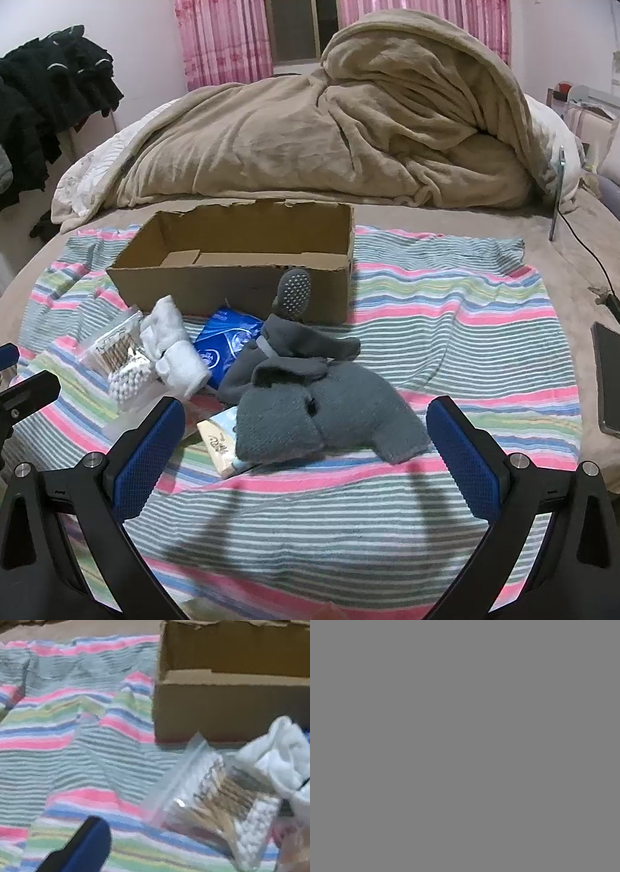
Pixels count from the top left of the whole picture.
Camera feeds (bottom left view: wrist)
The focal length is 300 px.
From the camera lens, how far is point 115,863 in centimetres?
16.3

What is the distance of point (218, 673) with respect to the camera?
33.4 centimetres

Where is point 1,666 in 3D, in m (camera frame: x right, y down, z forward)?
(-0.208, -0.099, 0.341)

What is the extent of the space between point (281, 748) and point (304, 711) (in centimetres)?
5.9

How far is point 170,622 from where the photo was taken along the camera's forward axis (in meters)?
0.302

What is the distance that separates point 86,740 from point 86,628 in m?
0.342

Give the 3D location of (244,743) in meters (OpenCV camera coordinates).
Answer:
(0.081, -0.003, 0.259)

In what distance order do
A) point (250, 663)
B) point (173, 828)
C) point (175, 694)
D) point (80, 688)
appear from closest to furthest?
point (173, 828) → point (175, 694) → point (250, 663) → point (80, 688)

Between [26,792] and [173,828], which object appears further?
[26,792]

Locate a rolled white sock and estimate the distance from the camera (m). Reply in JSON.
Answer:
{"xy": [299, 768], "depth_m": 0.187}

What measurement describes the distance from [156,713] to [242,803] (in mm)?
102

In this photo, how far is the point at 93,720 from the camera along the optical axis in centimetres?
26.5

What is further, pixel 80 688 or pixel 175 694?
pixel 80 688

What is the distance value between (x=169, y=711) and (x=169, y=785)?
0.068 meters

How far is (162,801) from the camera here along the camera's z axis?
0.634 ft

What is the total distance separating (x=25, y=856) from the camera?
0.531 ft

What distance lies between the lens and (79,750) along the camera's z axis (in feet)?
0.767

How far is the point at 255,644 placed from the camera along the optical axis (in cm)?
30.7
